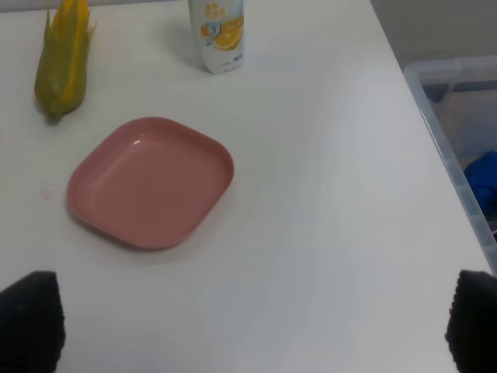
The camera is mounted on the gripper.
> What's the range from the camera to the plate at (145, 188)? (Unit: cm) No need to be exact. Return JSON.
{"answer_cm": 45}
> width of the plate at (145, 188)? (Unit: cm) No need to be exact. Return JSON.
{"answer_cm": 13}
